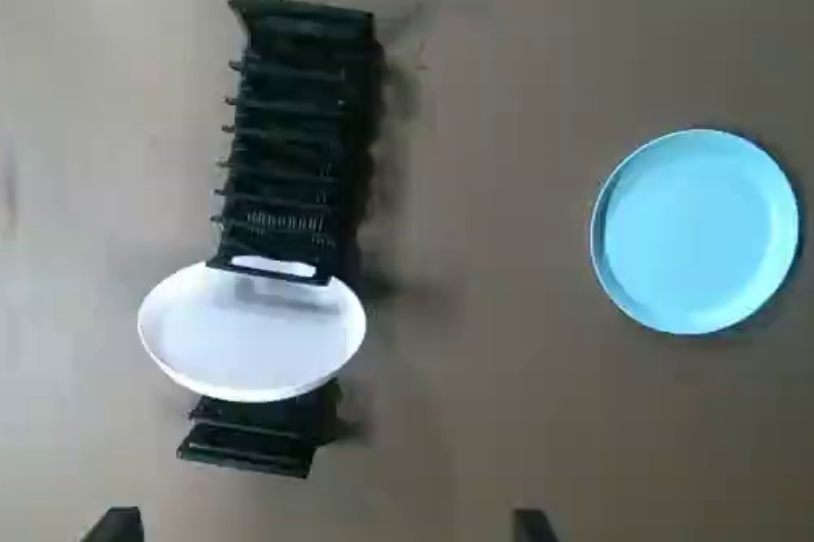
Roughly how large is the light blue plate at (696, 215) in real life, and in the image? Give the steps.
Actual size ≈ 18.3 cm
Edge pixels: (591, 232), (798, 232)
Size in pixels = 798 - 591 = 207 px
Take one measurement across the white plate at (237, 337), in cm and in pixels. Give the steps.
Actual size ≈ 17.6 cm
Edge pixels: (139, 322), (357, 348)
Size in pixels = √((357 - 139)² + (348 - 322)²) = 220 px
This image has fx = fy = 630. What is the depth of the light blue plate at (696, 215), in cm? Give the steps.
Depth = focal length × actual size / size in pixels = 630 × 18.3 / 207 = 55.7 cm
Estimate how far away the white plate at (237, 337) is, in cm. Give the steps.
Depth = focal length × actual size / size in pixels = 630 × 17.6 / 220 = 50.4 cm
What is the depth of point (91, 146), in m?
0.60
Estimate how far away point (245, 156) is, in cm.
55.7
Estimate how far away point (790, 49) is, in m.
0.55
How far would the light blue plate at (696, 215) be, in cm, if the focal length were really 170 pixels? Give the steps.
Depth = focal length × actual size / size in pixels = 170 × 18.3 / 207 = 15.0 cm
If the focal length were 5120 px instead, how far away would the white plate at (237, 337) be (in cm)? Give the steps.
Depth = focal length × actual size / size in pixels = 5120 × 17.6 / 220 = 409.6 cm
